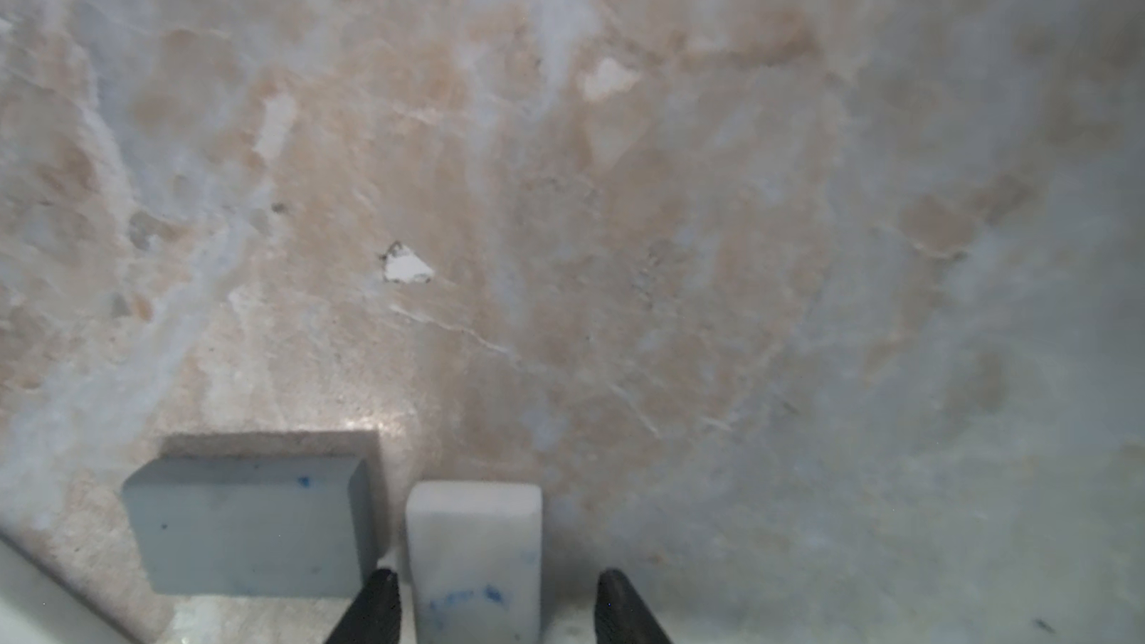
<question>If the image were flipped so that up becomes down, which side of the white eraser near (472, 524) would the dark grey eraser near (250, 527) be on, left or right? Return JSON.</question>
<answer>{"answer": "left"}</answer>
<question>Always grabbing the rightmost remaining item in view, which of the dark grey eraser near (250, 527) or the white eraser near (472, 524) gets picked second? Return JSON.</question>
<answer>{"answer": "the dark grey eraser"}</answer>
